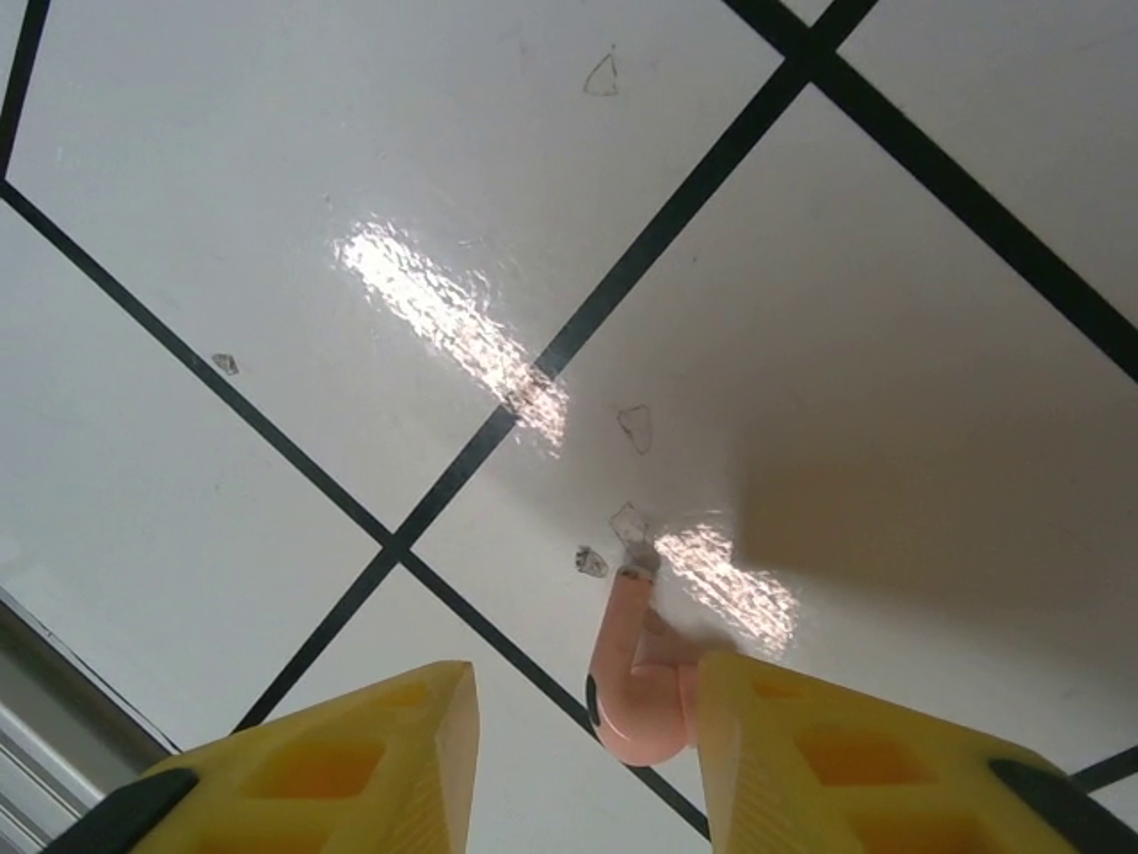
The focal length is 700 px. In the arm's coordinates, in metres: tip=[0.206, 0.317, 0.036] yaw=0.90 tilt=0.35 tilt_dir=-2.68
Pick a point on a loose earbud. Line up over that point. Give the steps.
Loose earbud: pixel (623, 685)
Where the gripper would land: (625, 607)
Gap right in the image ≈ 0.001 m
Gap up in the image ≈ -0.011 m
Image right, in the arm's axes = (cos(yaw), sin(yaw)) = (cos(0.90), sin(0.90)) = (0.622, 0.783)
Image up, in the arm's axes = (-sin(yaw), cos(yaw)) = (-0.783, 0.622)
Move = gap right * image right + gap up * image up = 0.001 * (0.622, 0.783) + (-0.011) * (-0.783, 0.622) = (0.009, -0.006) m
New position = tip + move = (0.206, 0.317) + (0.009, -0.006) = (0.215, 0.311) m
Length of the move = sqrt(0.009^2 + (-0.006)^2) = 0.011 m
Already lined up (within 0.02 m)? 0.011 < 0.02, so yes
